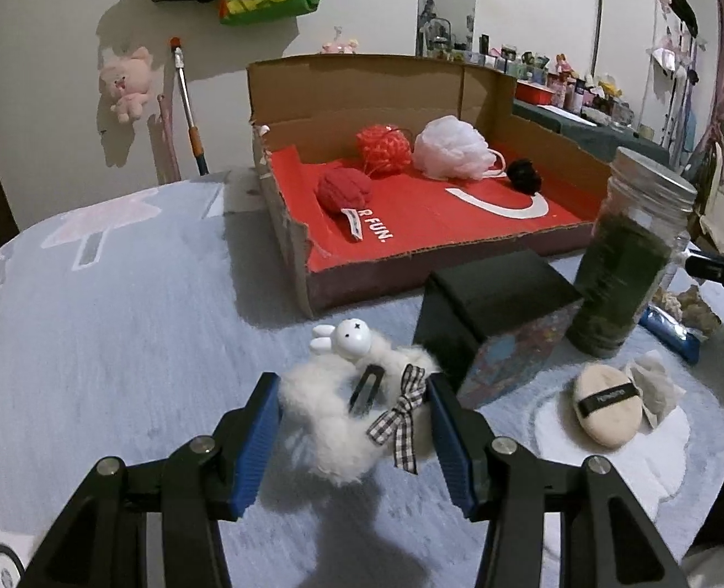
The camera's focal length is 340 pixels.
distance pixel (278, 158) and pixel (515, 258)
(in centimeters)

30.4

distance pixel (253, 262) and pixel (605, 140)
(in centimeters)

124.4

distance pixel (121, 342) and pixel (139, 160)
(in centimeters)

115.7

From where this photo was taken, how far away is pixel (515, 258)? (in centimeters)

15.2

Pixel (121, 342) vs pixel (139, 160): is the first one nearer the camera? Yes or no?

Yes

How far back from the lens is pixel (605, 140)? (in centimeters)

87.3

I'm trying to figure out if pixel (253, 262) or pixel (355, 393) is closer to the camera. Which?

pixel (355, 393)

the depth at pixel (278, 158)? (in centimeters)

36.1

